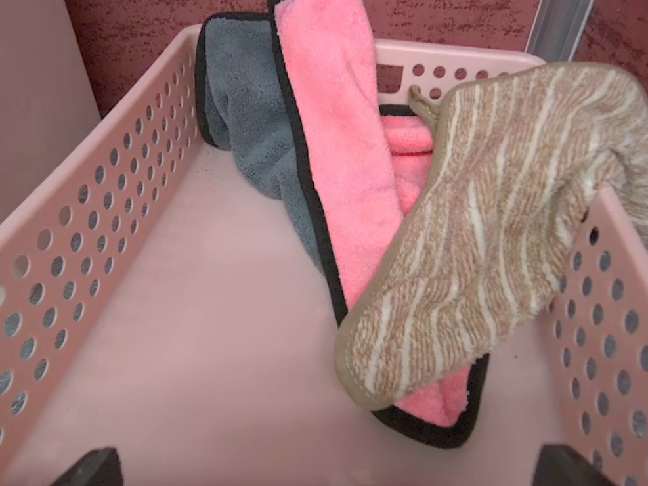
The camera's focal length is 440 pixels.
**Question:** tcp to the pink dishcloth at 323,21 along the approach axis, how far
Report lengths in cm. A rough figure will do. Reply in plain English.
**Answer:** The fingertips would draw level with the pink dishcloth at 323,21 after a forward move of 26 centimetres.

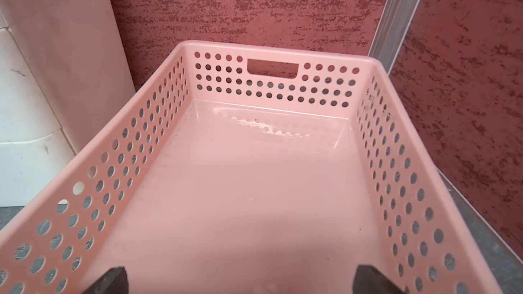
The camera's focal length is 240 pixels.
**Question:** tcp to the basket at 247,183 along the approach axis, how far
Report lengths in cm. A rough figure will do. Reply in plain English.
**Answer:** The fingertips would draw level with the basket at 247,183 after a forward move of 16 centimetres.

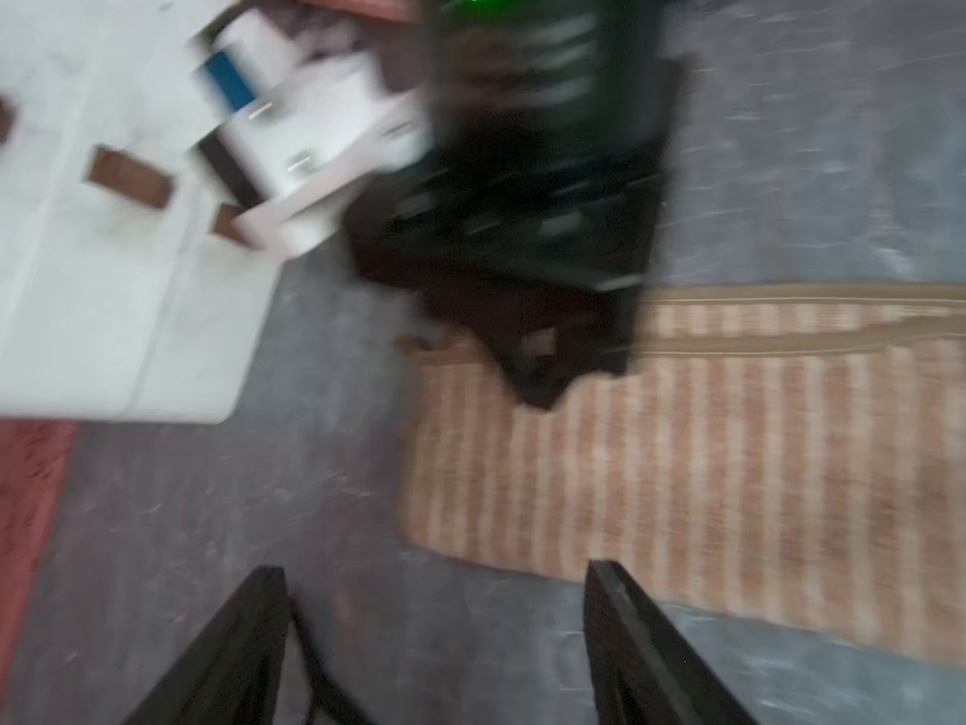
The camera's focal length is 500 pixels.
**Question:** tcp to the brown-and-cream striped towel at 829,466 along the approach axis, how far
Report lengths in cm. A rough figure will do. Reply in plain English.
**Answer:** The fingertips would draw level with the brown-and-cream striped towel at 829,466 after a forward move of 9 centimetres.

